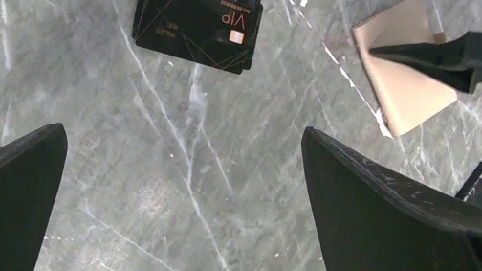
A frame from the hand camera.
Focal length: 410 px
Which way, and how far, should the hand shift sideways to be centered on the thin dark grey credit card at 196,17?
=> 2 mm right
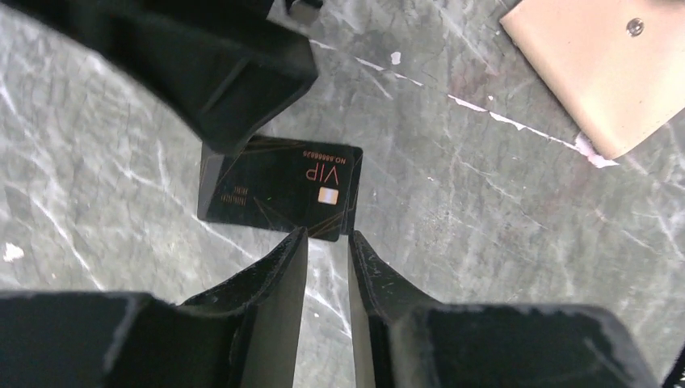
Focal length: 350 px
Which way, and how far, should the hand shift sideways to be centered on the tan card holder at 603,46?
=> 146 mm right
